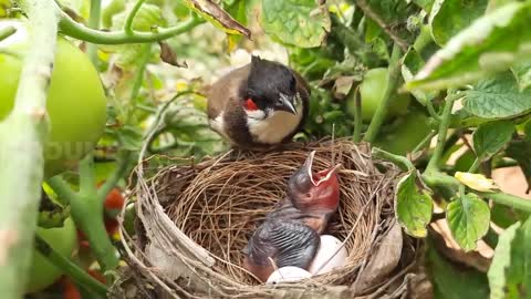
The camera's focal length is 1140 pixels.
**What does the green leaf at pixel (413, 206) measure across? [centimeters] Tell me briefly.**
roughly 1.7 cm

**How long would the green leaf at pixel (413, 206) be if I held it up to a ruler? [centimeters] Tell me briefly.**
Best guess, 2.9 cm.

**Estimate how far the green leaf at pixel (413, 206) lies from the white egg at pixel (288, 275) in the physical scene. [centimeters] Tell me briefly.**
Estimated: 9.8 cm.

